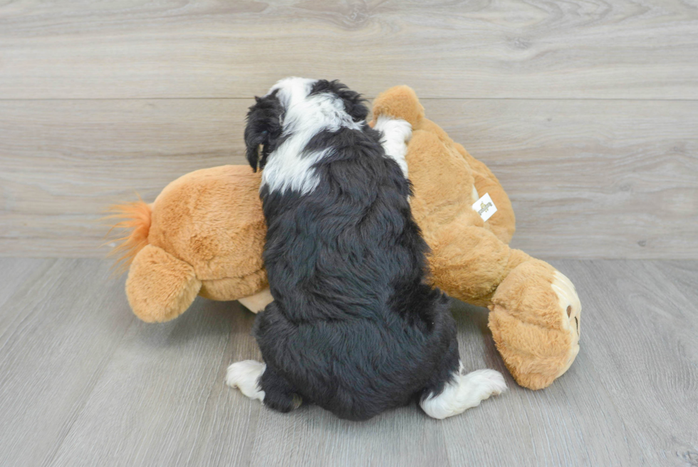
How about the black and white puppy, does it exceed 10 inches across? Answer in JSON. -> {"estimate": false}
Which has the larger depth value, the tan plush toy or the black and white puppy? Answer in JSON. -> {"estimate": "tan plush toy"}
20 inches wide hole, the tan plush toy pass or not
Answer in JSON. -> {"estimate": true}
